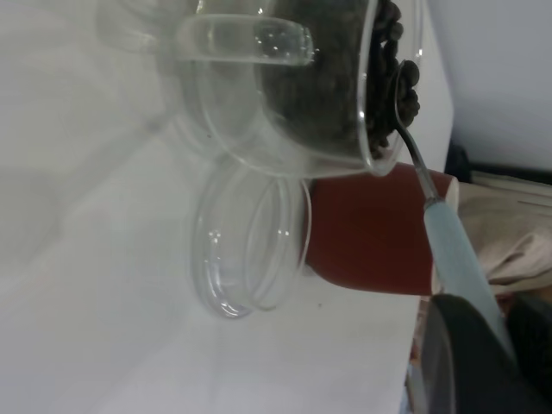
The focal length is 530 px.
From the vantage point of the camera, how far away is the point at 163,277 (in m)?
0.220

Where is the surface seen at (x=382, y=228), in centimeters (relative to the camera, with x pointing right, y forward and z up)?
(6.0, 31.6, -0.9)

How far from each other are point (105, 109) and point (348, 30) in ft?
0.277

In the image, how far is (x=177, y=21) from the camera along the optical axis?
0.656 ft

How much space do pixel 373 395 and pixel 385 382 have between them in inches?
2.70

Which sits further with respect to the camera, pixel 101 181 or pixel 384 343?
pixel 384 343

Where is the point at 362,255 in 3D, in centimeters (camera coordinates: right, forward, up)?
(5.0, 32.4, -2.6)

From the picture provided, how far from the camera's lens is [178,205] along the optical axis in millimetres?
221

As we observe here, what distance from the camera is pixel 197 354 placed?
25.5cm

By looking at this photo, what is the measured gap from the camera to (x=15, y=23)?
143 millimetres

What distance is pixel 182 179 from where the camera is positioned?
0.722ft

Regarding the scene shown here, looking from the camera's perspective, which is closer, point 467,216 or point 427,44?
point 427,44

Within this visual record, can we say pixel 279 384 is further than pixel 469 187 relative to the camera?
No

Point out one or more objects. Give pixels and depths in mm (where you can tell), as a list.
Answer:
- spoon (448, 251)
- beans (384, 51): 205 mm

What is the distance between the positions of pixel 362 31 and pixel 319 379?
0.328 m

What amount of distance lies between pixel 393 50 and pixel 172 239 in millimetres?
117

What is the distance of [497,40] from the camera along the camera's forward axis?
0.644 metres

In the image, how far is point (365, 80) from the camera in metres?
0.177
